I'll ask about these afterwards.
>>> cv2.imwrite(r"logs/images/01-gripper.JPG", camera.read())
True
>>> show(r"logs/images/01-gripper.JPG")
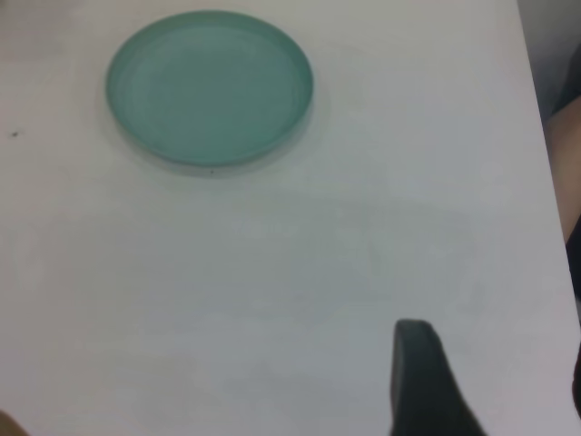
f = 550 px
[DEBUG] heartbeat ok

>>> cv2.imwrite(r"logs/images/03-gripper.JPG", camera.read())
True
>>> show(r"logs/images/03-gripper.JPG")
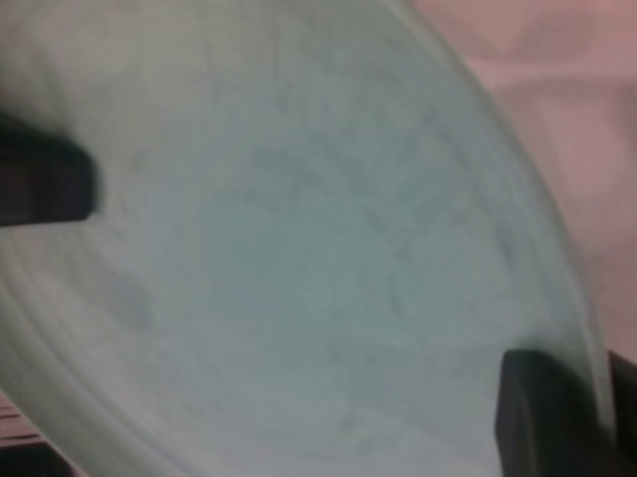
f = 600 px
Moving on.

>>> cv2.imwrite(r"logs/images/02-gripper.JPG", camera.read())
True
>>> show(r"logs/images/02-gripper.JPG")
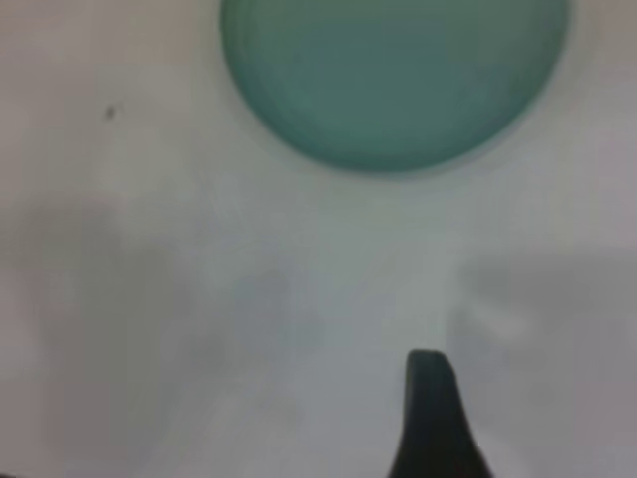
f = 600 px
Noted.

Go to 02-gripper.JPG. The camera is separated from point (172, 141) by 391 mm.
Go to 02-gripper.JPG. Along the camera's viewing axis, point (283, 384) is 364 mm out.
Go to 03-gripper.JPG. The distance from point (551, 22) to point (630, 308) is 106 mm.
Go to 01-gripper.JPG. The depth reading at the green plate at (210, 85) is 561 mm.
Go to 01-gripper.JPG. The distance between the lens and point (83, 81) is 560 mm.
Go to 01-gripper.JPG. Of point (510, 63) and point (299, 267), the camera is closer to point (299, 267).
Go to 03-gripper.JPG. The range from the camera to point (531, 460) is 86 mm.
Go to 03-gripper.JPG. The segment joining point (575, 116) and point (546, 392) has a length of 138 mm.
